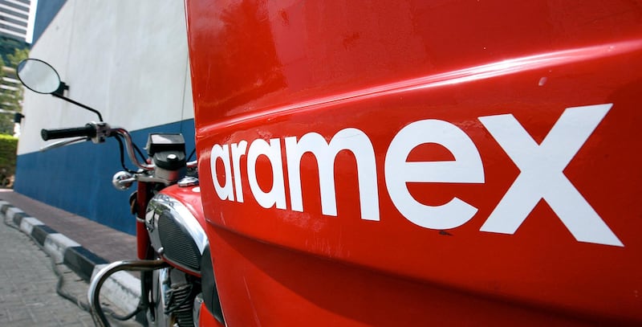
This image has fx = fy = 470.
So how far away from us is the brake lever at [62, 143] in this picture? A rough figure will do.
around 107 centimeters
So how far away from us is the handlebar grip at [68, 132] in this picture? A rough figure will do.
around 101 centimeters
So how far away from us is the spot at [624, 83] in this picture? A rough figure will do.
around 36 centimeters
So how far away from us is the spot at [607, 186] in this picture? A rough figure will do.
around 36 centimeters
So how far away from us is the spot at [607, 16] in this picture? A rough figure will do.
around 37 centimeters
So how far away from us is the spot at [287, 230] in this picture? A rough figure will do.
around 52 centimeters
